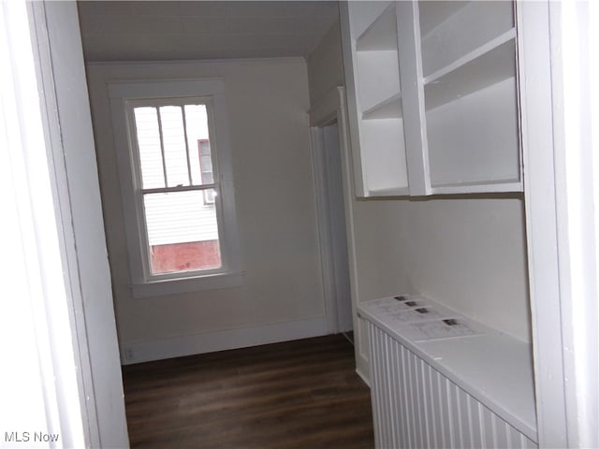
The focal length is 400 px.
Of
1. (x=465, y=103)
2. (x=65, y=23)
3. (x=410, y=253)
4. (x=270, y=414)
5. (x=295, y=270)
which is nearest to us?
(x=65, y=23)

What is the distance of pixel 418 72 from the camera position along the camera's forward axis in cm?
131

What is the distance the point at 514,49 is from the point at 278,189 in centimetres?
304

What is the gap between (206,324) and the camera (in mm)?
3916

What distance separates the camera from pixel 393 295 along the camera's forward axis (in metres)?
2.51

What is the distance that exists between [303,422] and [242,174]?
2.23 metres

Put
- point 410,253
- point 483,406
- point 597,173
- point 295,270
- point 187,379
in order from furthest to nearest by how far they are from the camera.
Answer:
point 295,270 > point 187,379 > point 410,253 > point 483,406 > point 597,173

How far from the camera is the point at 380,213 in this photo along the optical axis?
8.50ft

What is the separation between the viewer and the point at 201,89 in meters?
3.72

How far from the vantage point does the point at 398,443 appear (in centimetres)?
173

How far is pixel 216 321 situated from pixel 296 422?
1.57m

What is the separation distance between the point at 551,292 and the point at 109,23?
10.1 ft

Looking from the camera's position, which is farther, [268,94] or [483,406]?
[268,94]

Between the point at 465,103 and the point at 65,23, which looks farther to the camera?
the point at 465,103

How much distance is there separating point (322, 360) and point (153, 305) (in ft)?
5.41

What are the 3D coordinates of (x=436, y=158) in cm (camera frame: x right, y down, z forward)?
(60, -29, 176)

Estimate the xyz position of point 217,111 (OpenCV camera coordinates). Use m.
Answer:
(-0.76, -1.05, 3.76)

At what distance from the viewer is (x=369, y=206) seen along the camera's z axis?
278cm

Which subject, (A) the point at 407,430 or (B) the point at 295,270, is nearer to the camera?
(A) the point at 407,430

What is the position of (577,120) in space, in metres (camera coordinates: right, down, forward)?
(0.38, -0.14, 0.55)

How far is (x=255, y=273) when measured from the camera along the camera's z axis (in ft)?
13.0

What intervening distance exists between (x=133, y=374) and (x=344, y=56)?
321cm

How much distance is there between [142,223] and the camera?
3.73 metres
